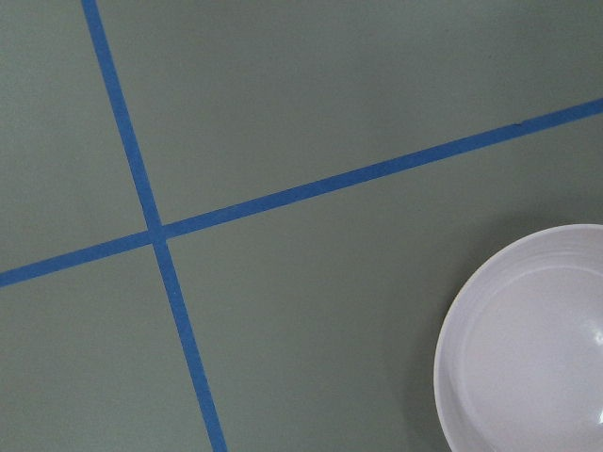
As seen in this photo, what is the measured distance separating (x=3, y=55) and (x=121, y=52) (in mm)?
87

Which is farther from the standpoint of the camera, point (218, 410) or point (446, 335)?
point (218, 410)

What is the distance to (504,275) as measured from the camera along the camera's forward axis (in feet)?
1.013

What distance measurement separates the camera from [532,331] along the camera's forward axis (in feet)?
1.029

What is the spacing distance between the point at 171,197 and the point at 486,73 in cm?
24.6

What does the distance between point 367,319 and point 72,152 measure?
0.811 feet

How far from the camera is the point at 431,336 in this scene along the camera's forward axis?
1.043 ft

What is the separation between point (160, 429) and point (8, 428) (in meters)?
0.112

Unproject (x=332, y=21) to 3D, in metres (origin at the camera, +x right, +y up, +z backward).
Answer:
(0.022, 0.150, -0.318)

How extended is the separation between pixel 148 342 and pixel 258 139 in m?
0.168

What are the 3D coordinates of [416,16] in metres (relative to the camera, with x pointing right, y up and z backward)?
(0.084, 0.154, -0.318)

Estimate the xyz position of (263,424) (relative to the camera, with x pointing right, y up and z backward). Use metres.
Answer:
(-0.028, -0.143, -0.318)

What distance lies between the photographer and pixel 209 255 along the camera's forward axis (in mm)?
318

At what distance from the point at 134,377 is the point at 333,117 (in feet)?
0.781

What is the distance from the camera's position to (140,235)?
31.8 cm

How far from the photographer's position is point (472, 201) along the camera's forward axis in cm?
31.8

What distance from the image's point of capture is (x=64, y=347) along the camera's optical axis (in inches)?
12.51

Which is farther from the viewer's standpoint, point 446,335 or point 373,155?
point 373,155

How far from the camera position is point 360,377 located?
31.8cm

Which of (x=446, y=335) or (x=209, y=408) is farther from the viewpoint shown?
(x=209, y=408)

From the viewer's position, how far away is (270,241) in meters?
0.318
